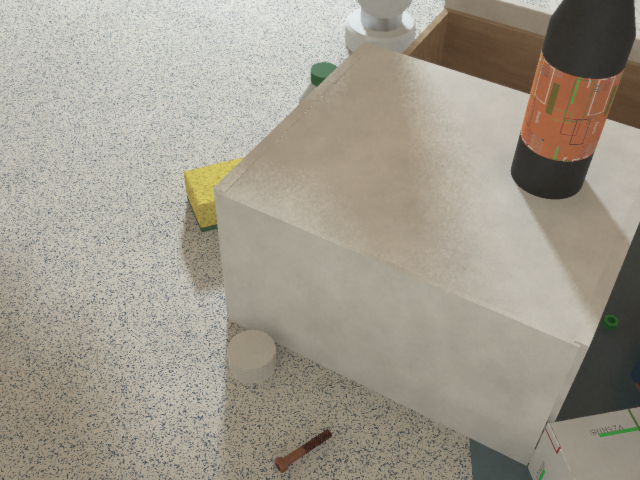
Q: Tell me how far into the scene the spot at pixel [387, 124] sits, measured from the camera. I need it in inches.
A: 26.7
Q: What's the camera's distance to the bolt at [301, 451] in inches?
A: 24.5
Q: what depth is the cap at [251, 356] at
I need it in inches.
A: 26.5
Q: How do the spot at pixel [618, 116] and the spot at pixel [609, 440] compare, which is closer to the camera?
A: spot at pixel [609, 440]
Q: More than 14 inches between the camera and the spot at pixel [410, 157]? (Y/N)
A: Y
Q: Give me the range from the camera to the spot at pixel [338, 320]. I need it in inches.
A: 25.0
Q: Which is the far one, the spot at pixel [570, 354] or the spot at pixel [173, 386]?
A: spot at pixel [173, 386]
